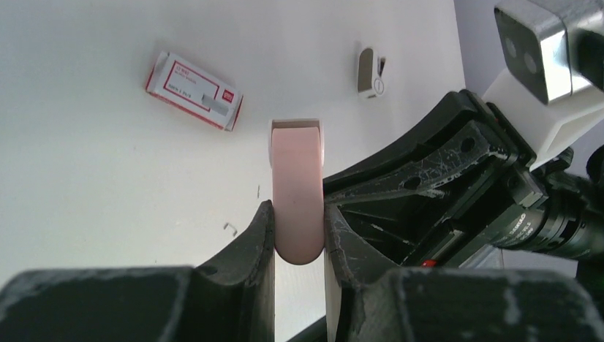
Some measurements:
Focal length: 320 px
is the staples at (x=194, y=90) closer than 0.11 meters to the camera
no
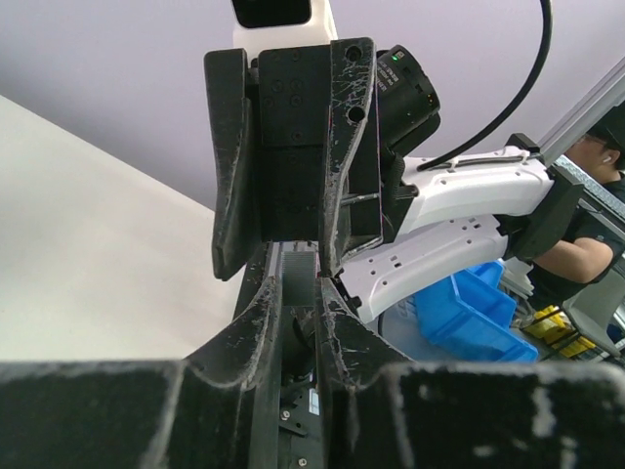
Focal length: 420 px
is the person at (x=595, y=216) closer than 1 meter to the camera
yes
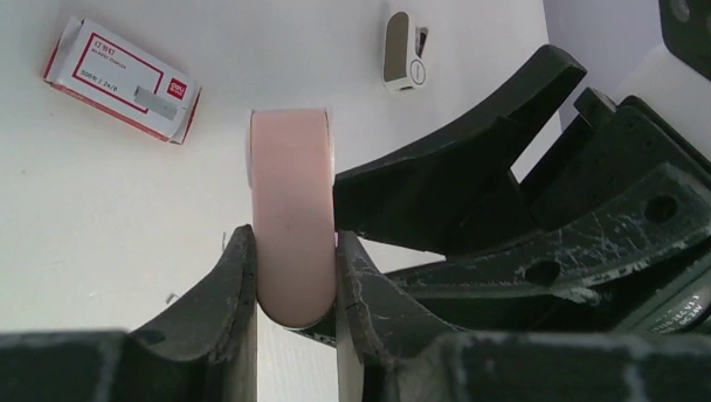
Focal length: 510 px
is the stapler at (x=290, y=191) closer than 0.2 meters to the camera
yes
